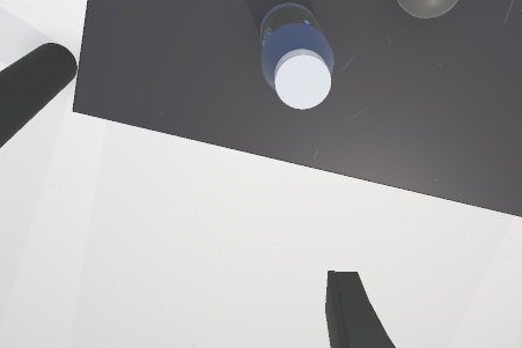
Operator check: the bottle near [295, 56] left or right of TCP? right
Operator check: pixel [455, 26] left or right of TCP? right
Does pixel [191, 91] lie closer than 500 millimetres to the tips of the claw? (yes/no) yes
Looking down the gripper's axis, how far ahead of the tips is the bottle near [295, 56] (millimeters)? 175 millimetres
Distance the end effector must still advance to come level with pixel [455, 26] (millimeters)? 304 millimetres
